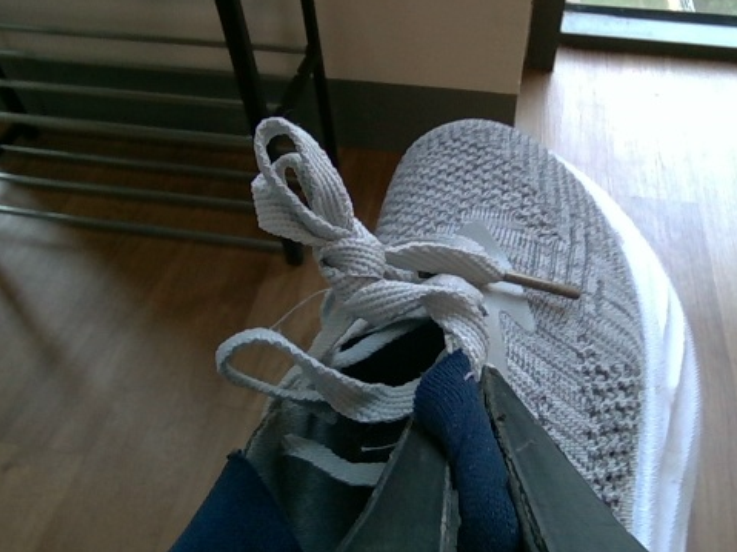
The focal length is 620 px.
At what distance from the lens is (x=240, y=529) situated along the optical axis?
0.113 m

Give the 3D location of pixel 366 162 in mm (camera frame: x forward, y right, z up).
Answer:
(912, -1, 171)

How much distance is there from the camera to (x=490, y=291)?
0.445 ft

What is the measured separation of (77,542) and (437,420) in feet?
2.144

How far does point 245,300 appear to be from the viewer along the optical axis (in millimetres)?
778

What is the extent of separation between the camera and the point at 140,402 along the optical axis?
702 mm

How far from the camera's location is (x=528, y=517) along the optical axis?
0.067 meters

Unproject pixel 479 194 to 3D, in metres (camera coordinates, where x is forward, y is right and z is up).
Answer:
(0.176, 0.032, 0.024)

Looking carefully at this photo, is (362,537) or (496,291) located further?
(496,291)

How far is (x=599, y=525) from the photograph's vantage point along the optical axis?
6.5 centimetres

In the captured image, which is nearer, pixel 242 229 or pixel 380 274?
pixel 380 274

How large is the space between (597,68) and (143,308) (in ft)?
2.784

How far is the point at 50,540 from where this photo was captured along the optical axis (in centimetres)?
62.1

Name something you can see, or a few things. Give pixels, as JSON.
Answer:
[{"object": "shoe rack", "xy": [110, 69]}]

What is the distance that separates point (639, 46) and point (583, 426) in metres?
1.136

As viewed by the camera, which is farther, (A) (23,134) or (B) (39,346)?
(A) (23,134)

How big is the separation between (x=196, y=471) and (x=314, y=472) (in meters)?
0.581

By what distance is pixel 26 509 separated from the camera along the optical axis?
0.641 meters
